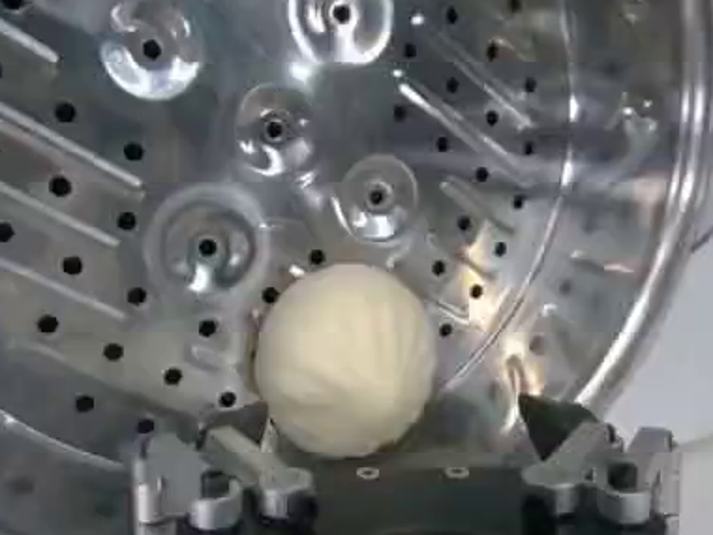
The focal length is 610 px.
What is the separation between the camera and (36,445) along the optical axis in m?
0.214

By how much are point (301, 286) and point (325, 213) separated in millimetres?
32

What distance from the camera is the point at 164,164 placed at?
0.728 ft

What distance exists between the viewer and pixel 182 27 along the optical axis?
0.705 feet

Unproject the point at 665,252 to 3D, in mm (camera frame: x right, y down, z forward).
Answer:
(114, -6, 223)

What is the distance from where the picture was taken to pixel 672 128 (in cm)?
22.6

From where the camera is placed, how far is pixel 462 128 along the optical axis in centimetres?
26.6

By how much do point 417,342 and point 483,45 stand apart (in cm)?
13.0

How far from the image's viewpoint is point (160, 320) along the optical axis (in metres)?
0.232

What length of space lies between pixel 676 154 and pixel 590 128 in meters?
0.054

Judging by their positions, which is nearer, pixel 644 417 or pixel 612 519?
pixel 612 519

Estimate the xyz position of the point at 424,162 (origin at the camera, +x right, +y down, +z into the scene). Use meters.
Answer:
(0.029, -0.045, 0.262)

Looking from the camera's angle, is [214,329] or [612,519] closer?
[612,519]

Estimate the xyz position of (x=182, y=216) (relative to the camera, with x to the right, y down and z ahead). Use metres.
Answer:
(-0.064, -0.019, 0.228)

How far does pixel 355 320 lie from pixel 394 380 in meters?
0.026

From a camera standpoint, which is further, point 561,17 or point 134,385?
point 561,17

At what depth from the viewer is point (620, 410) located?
1.776 ft

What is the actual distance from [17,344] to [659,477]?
20.4 cm

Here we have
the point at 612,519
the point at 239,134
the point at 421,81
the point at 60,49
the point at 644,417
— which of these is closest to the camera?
the point at 612,519

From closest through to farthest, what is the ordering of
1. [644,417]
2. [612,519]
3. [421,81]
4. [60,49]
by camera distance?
1. [612,519]
2. [60,49]
3. [421,81]
4. [644,417]

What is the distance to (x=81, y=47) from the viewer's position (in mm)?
205

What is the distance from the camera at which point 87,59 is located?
206mm

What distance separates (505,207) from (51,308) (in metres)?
0.193
